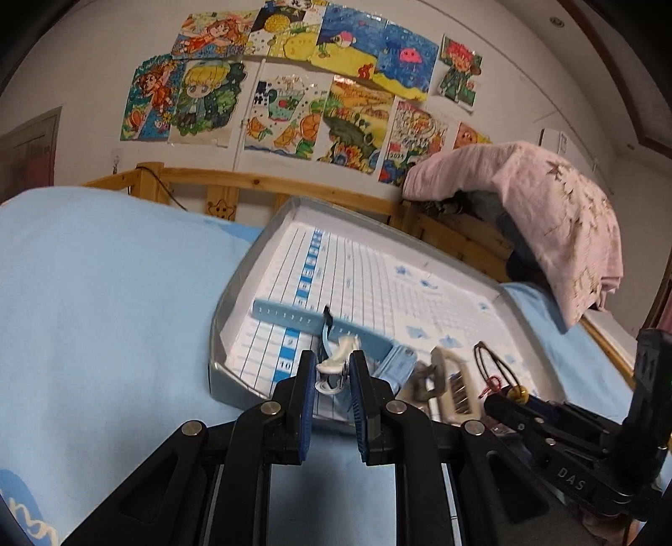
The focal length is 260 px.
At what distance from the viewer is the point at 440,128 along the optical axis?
880 mm

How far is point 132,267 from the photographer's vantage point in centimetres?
13.9

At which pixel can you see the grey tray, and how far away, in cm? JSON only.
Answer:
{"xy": [219, 336], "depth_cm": 12.5}

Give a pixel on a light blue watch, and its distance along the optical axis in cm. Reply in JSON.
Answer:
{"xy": [319, 324], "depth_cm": 17.5}

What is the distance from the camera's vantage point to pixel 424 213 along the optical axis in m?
0.907

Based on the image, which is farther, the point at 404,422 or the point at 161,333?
the point at 161,333

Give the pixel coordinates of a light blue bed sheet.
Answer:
(105,294)

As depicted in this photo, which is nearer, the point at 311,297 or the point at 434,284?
the point at 311,297

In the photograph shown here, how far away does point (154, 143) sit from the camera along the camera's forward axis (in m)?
0.692

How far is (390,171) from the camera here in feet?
3.138

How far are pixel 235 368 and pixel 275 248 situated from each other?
0.132 meters

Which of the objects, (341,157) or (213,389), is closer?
(213,389)

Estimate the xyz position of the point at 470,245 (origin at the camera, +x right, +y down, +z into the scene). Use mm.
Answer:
(421, -143, 701)

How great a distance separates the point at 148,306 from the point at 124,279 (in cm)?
2.8

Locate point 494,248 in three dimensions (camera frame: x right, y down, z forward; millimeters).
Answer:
(457, -124, 616)

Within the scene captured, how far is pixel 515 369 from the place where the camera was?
243mm

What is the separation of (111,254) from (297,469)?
184 mm

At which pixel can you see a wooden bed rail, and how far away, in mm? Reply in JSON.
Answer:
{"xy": [252, 185], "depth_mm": 837}

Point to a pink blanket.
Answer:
[559, 219]

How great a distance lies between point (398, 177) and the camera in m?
0.975

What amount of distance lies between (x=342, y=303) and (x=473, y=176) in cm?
59.4

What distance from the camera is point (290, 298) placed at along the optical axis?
0.200 m
